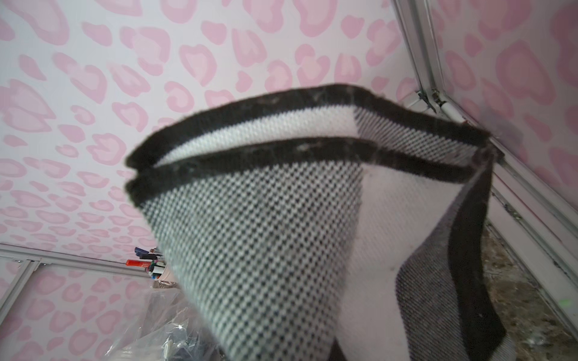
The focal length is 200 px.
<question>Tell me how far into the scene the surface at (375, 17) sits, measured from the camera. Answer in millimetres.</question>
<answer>~331 mm.</answer>
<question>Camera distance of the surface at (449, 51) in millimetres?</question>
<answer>~322 mm.</answer>
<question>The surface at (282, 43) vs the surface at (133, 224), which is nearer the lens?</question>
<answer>The surface at (282, 43).</answer>
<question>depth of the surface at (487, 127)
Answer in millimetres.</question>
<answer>~340 mm.</answer>
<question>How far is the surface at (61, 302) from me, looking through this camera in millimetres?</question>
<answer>~705 mm.</answer>
